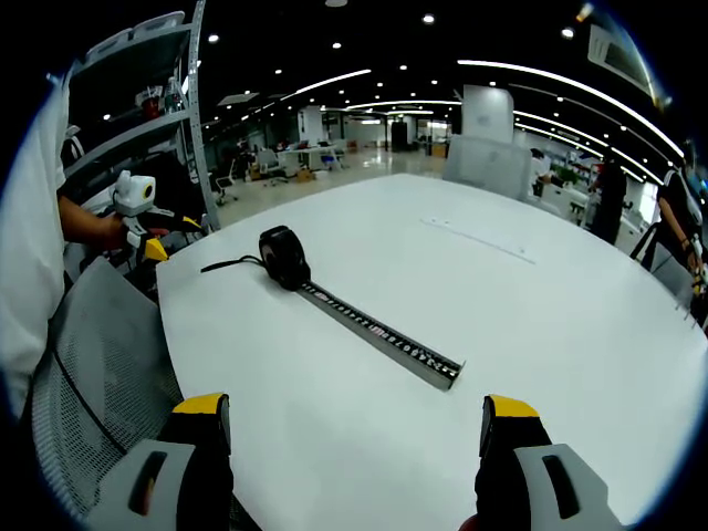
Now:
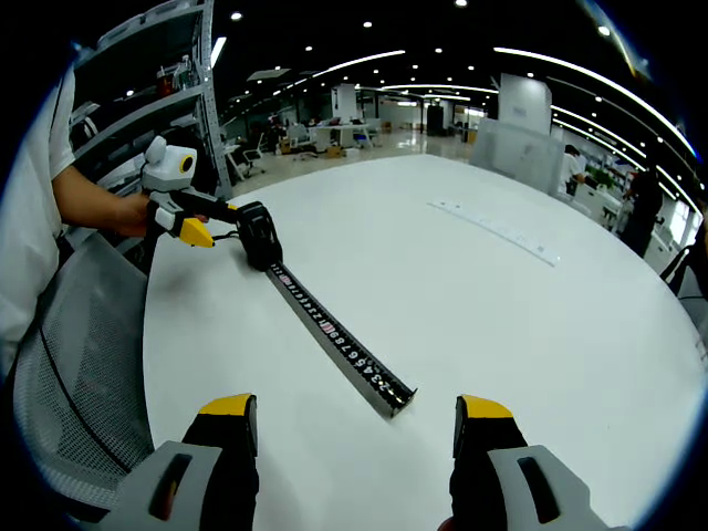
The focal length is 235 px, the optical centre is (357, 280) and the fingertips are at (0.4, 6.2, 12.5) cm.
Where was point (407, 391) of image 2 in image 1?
[457, 366]
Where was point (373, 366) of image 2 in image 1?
[425, 354]
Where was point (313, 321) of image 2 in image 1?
[363, 328]
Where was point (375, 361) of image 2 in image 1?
[425, 349]
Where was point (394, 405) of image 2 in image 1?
[449, 378]
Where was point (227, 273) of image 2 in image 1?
[252, 294]
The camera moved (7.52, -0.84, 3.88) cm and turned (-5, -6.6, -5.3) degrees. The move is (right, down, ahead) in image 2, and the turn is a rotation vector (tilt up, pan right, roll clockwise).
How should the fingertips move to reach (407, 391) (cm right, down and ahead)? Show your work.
Match in image 1: (457, 366)
Lens distortion: too large to triangulate
Depth ~ 16.3 cm
Right of the camera ~ 3.8 cm
Down from the camera ~ 8.5 cm
From the fingertips = (right, down, depth) - fingertips = (3.8, 8.5, 16.3) - (0.4, 6.2, 12.5) = (3.4, 2.3, 3.8) cm
Is that point where the fingertips would close? no
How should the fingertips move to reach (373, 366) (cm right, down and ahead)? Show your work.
Match in image 1: (425, 354)
Lens distortion: small
Without the rotation = (425, 354) rotated by (5, 6.6, 5.3) degrees = (447, 342)
Shift in x = 447 - 373 = 74 px
Pixels from centre = 447 - 357 = 90 px
Depth = (focal length * move right - pixels from centre * move ahead) / shift = (235 * 7.52 - 90 * 3.88) / 74 = (1767.2 - 349.2) / 74 = 1418 / 74 = 19.2 cm
Right of the camera ~ 1.4 cm
Down from the camera ~ 7.4 cm
From the fingertips = (right, down, depth) - fingertips = (1.4, 7.4, 19.2) - (0.4, 6.2, 12.5) = (1.0, 1.2, 6.7) cm
Is that point where the fingertips would close? no
